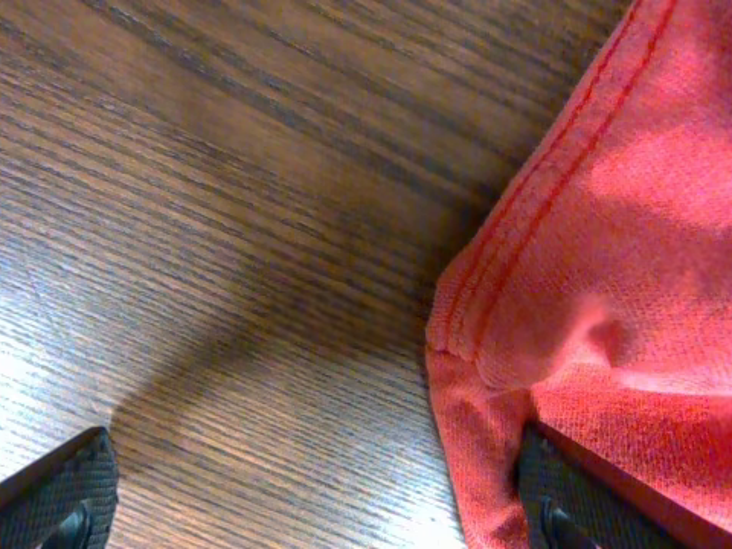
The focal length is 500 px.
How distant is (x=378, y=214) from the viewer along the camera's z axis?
0.09m

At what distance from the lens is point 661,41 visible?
8.9cm

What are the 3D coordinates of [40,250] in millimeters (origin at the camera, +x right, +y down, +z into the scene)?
(-62, -5, 88)

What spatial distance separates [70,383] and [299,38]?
79mm

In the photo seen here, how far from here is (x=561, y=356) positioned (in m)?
0.09

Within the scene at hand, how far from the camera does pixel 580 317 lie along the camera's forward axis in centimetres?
9.0

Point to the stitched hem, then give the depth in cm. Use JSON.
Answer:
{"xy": [526, 199], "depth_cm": 9.1}

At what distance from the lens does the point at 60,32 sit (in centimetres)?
8.2

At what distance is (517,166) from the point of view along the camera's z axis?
0.09 metres

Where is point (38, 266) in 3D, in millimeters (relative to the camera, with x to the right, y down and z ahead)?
(-63, -2, 89)

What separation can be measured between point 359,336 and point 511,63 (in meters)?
0.06

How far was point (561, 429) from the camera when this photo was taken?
0.10 meters

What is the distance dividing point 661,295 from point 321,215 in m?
0.06

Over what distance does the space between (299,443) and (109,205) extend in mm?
59

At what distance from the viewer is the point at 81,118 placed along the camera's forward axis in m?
0.09
